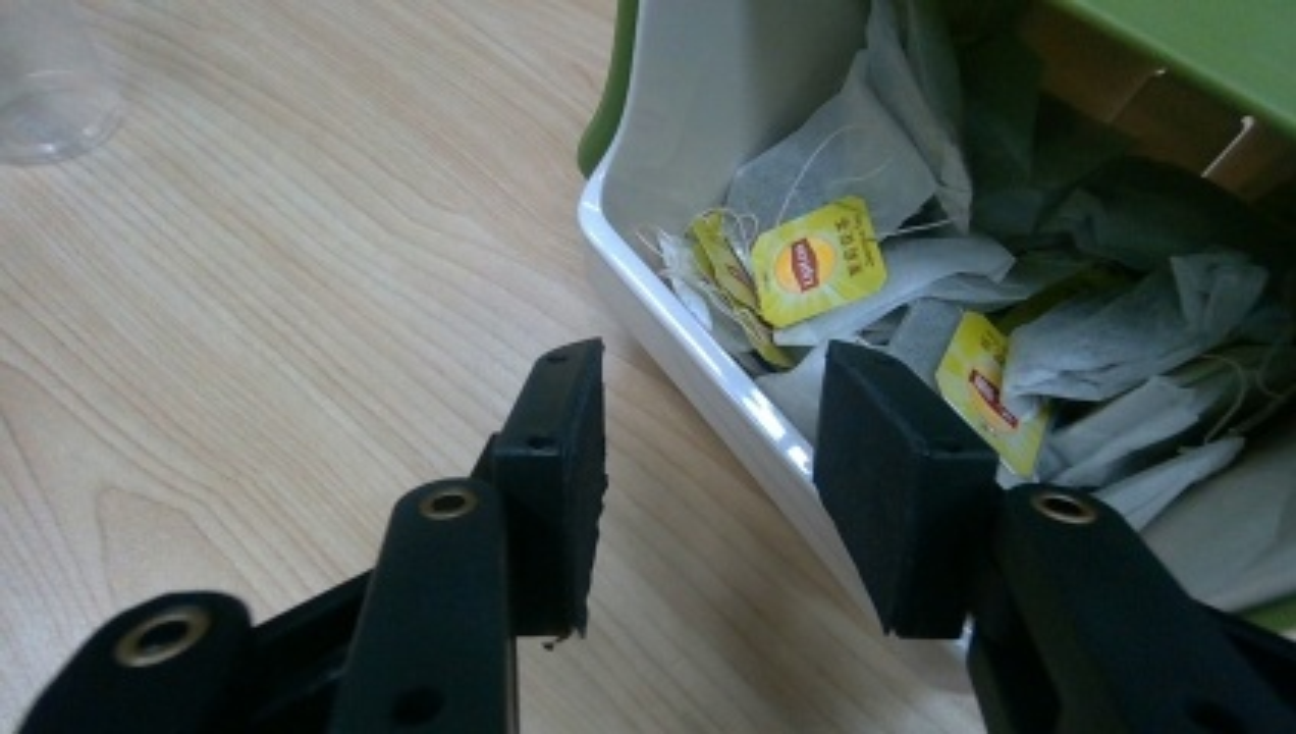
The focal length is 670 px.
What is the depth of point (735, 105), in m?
0.161
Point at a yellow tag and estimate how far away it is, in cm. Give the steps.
Position in the image: (817, 255)
Opposite edges: (756, 284), (876, 239)
Apparent size = √((876 − 756)² + (284 − 239)²) = 128 px
Real size ≈ 3.0 cm
Depth = focal length × real size / apparent size = 670 × 3.0 / 128 = 15.7 cm
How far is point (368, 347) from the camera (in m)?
0.199
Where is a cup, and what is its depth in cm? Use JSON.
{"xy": [59, 99], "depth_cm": 22.3}
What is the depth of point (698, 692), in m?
0.153
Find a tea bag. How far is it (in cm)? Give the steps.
Position in the image: (848, 157)
Opposite edges: (798, 130), (894, 229)
Apparent size = √((894 − 798)² + (229 − 130)²) = 138 px
Real size ≈ 3.5 cm
Depth = focal length × real size / apparent size = 670 × 3.5 / 138 = 17.0 cm
